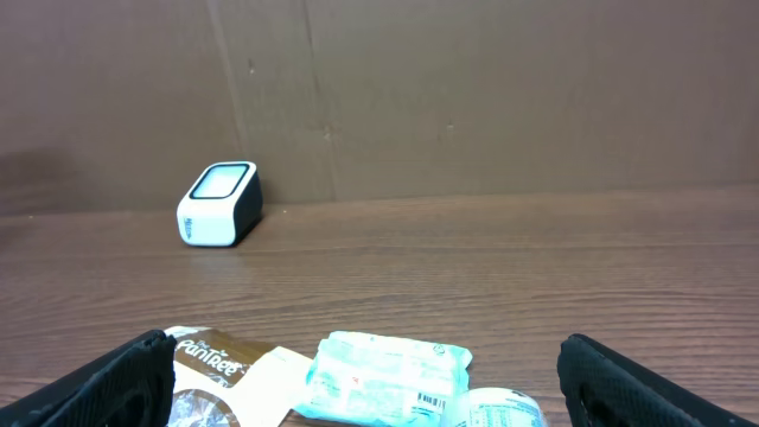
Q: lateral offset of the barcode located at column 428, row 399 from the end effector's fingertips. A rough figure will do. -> right 4 centimetres
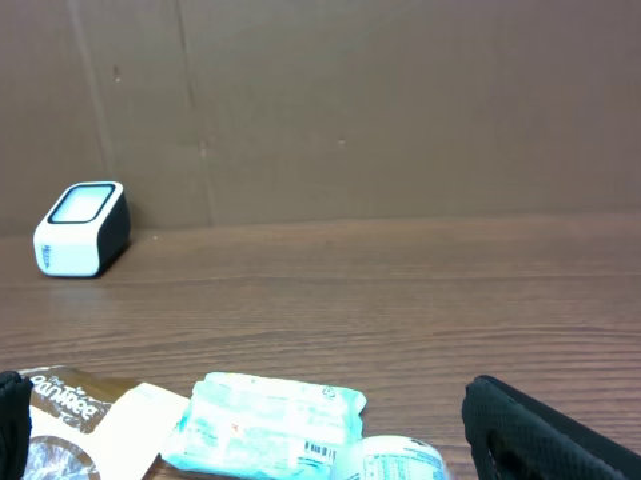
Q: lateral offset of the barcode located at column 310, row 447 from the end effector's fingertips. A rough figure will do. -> right 3 centimetres
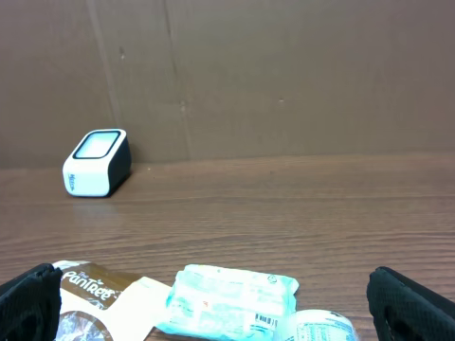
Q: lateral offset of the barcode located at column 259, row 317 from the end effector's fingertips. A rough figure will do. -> right 3 centimetres
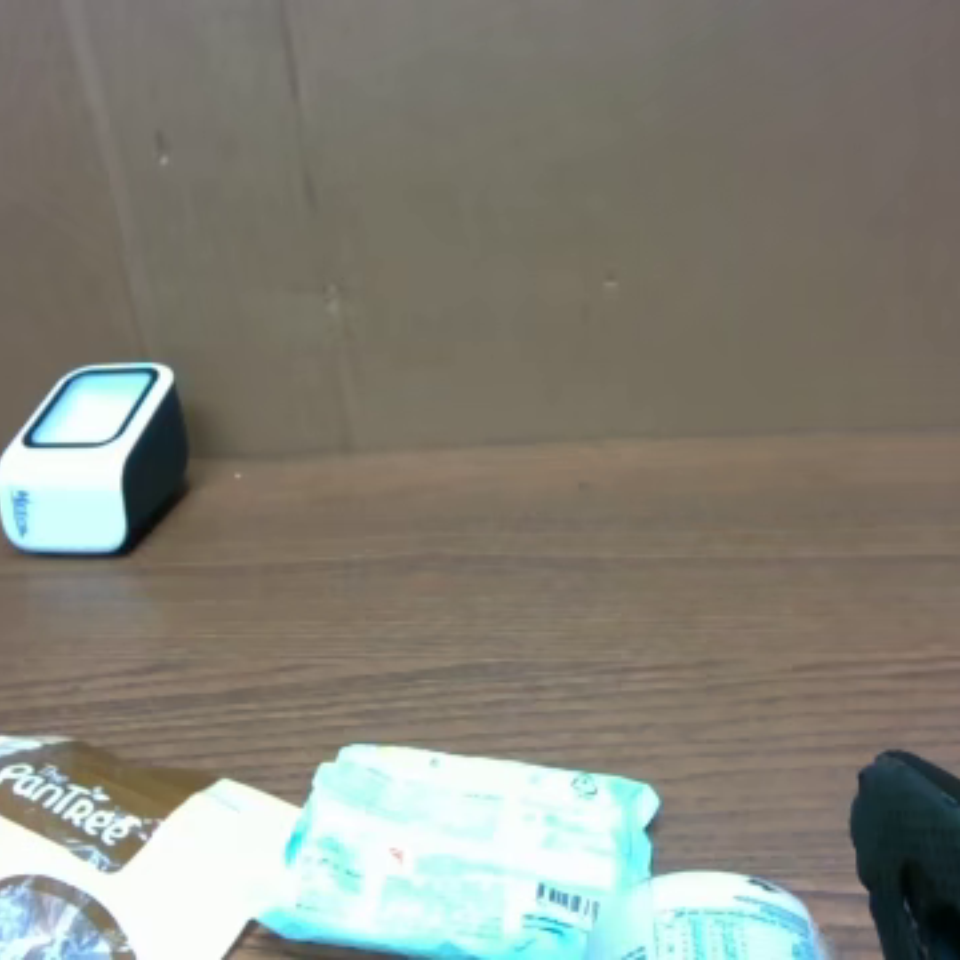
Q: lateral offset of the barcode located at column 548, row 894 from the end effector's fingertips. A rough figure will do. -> right 3 centimetres
